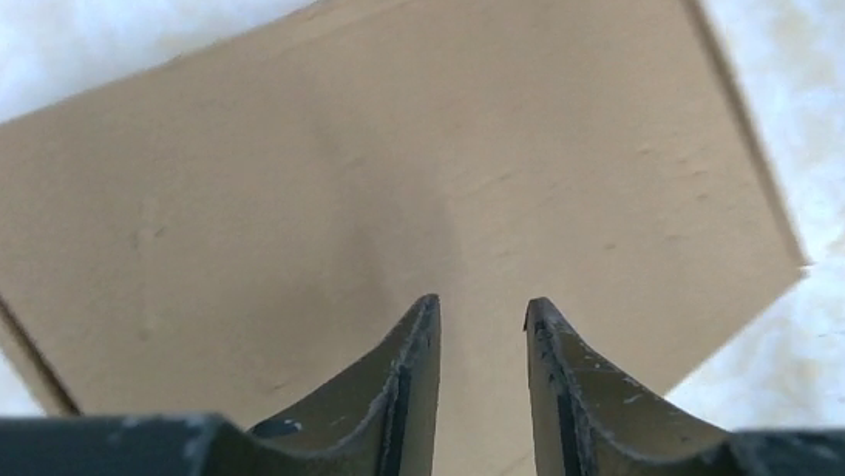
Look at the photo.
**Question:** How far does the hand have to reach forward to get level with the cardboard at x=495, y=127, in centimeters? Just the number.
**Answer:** 7.8

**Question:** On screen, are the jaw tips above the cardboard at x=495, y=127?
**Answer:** no

